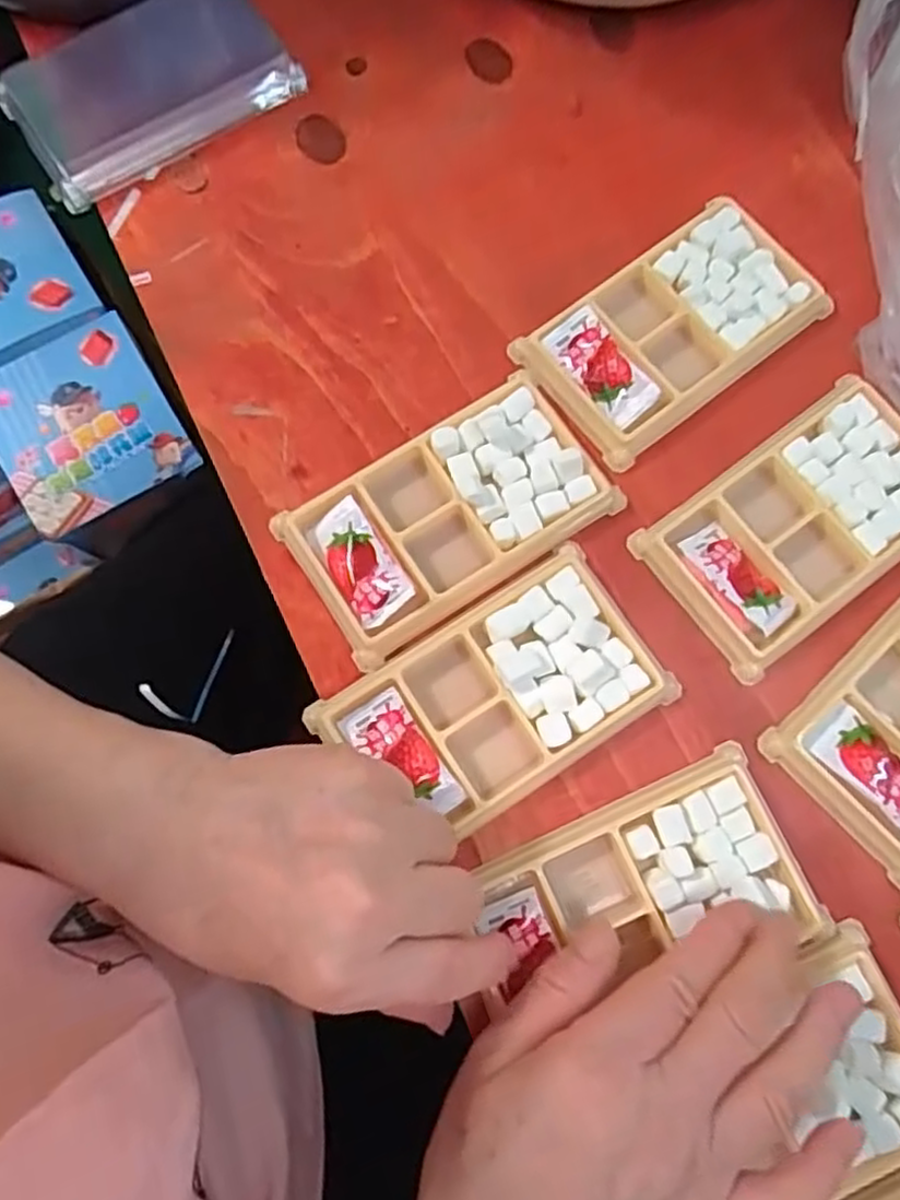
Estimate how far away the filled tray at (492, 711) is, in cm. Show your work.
Endpoints: (309, 731), (581, 552)
True size ≈ 13.5 cm
Apparent size = √((581 − 309)² + (731 − 552)²) = 326 px
Focal length ≈ 770 px
Depth = focal length × true size ÷ apparent size = 770 × 13.5 ÷ 326 = 31.9 cm
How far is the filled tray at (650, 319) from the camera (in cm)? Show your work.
Endpoints: (562, 411), (781, 245)
True size ≈ 12.9 cm
Apparent size = √((781 − 562)² + (411 − 245)²) = 275 px
Depth = focal length × true size ÷ apparent size = 770 × 12.9 ÷ 275 = 36.1 cm
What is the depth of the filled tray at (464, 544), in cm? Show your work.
Endpoints: (319, 598), (572, 435)
True size ≈ 13.2 cm
Apparent size = √((572 − 319)² + (598 − 435)²) = 301 px
Depth = focal length × true size ÷ apparent size = 770 × 13.2 ÷ 301 = 33.8 cm
